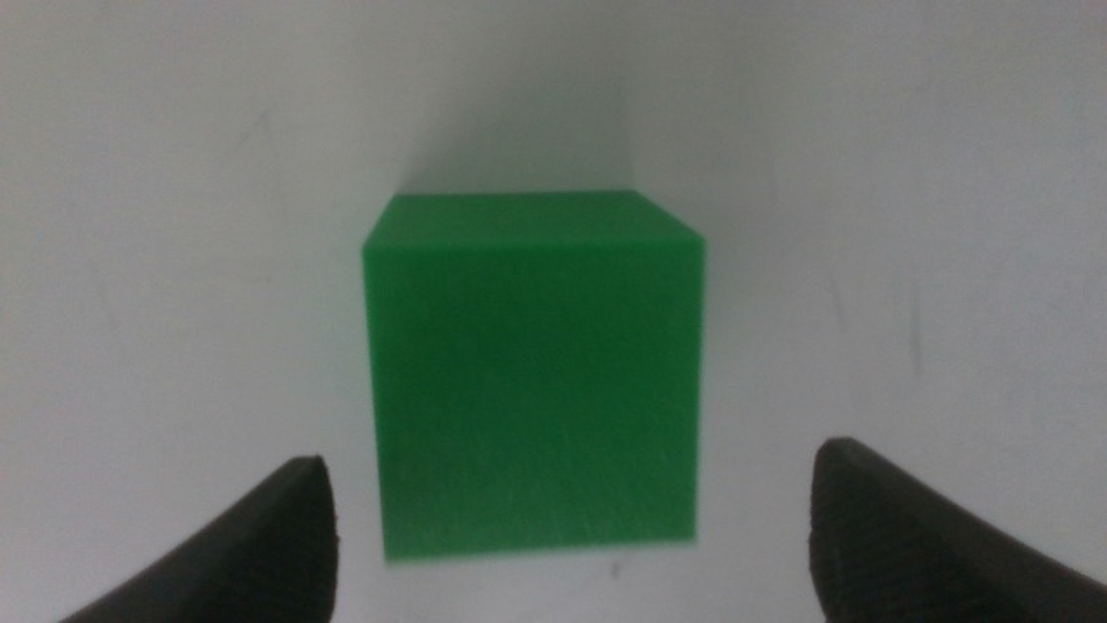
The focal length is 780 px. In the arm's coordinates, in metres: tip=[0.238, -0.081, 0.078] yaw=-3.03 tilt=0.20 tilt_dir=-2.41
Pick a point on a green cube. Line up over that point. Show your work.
Green cube: at (531, 374)
Spot straight below the gripper: (580, 514)
Error right in the picture ~ -0.006 m
Error up in the picture ~ 0.023 m
Picture right, in the arm's axes = (cos(yaw), sin(yaw)) = (cos(-3.03), sin(-3.03)) = (-0.994, -0.111)
Picture up, in the arm's axes = (-sin(yaw), cos(yaw)) = (0.111, -0.994)
Move = error right * picture right + error up * picture up = -0.006 * (-0.994, -0.111) + 0.023 * (0.111, -0.994) = (0.009, -0.022) m
New position = tip + move = (0.238, -0.081) + (0.009, -0.022) = (0.247, -0.103) m
Distance to move = sqrt(0.009**2 + (-0.022)**2) = 0.024 m
Lined up to begin with (within 0.02 m)? 0.024 >= 0.02, so no
